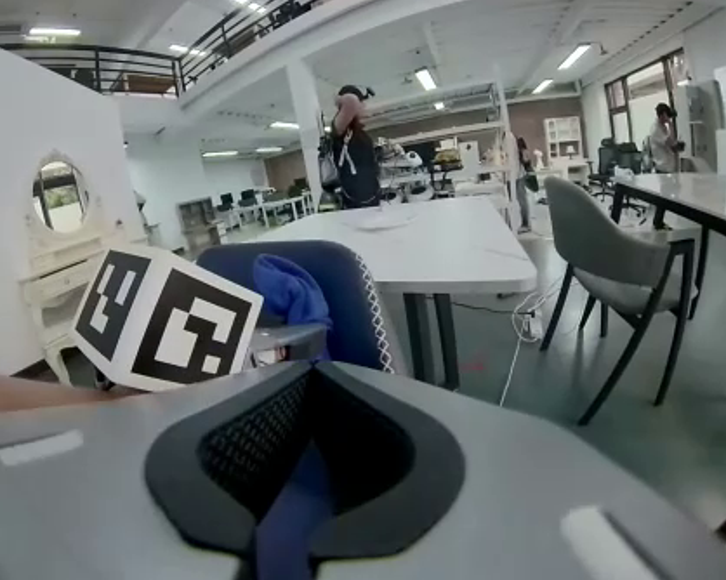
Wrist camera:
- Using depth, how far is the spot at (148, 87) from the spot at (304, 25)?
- 122.5 inches
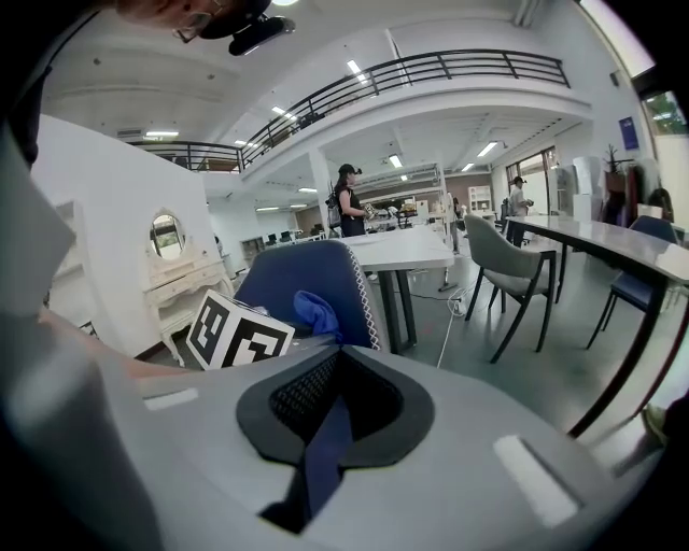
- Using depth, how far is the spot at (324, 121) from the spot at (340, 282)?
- 132.5 inches
